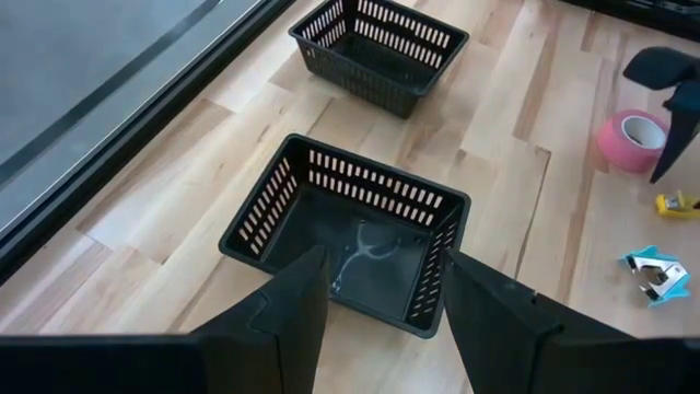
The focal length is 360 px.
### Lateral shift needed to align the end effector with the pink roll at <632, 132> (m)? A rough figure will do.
Roughly 0.28 meters to the right.

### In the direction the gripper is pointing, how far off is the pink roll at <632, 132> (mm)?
Approx. 274 millimeters.

